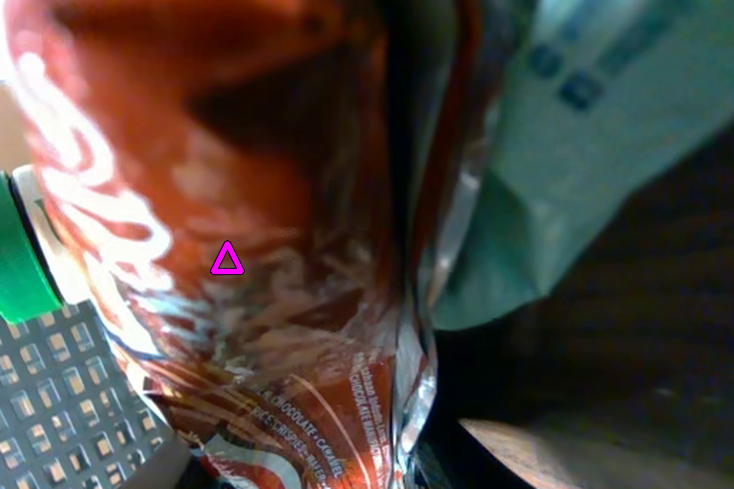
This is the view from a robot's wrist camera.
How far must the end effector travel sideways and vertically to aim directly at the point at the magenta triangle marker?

Left by 0.9 cm / up by 4.8 cm.

